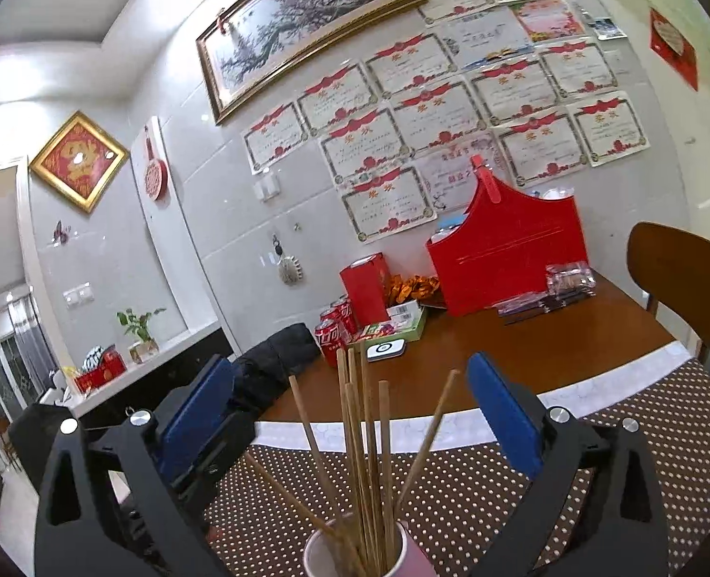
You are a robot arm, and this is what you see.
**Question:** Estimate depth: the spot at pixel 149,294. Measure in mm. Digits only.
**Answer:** 1322

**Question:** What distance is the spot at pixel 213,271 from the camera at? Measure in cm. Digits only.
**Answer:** 130.0

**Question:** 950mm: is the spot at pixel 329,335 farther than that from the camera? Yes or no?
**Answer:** No.

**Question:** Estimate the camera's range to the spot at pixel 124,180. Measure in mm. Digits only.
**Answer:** 1239

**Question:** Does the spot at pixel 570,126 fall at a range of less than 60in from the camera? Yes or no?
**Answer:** Yes.

